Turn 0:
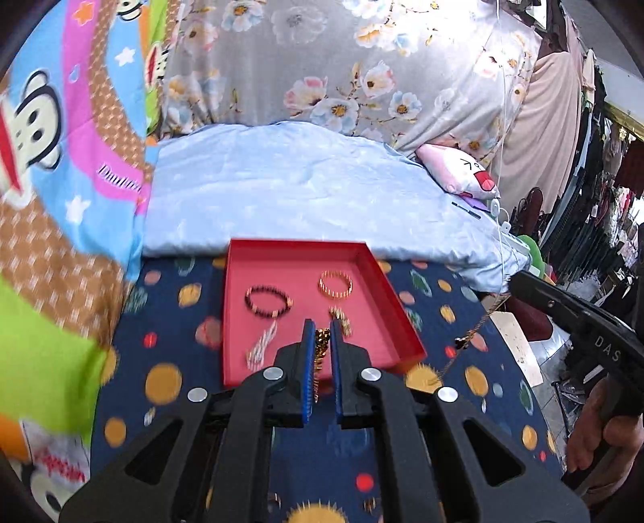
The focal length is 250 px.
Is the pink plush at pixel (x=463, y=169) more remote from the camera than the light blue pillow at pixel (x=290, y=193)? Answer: yep
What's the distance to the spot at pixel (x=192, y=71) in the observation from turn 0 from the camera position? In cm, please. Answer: approx. 68.3cm
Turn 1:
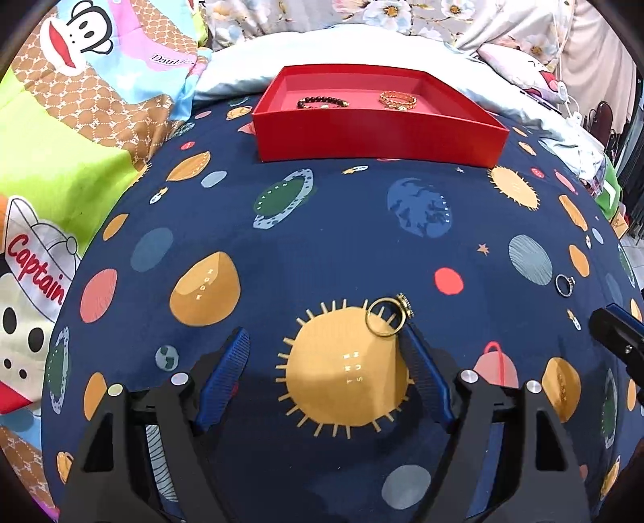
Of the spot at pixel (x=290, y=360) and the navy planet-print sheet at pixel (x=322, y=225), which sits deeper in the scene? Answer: the navy planet-print sheet at pixel (x=322, y=225)
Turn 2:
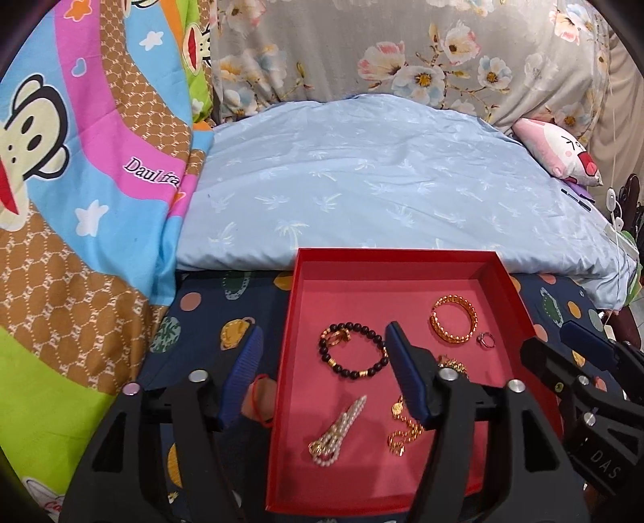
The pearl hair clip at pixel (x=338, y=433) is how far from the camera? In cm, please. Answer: approx. 15.9cm
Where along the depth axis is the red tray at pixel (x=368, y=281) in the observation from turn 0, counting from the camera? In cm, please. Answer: approx. 43.0cm
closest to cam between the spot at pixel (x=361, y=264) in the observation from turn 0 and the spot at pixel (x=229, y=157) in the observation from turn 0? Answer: the spot at pixel (x=361, y=264) in the observation from turn 0
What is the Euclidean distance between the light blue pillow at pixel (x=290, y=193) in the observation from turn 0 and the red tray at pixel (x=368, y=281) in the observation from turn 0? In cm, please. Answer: approx. 28.5cm
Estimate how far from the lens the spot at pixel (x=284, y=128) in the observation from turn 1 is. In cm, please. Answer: approx. 17.9cm
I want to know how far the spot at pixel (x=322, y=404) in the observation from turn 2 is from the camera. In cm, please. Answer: approx. 18.9cm
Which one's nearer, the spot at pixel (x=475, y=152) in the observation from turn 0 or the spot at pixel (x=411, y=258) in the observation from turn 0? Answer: the spot at pixel (x=411, y=258) in the observation from turn 0
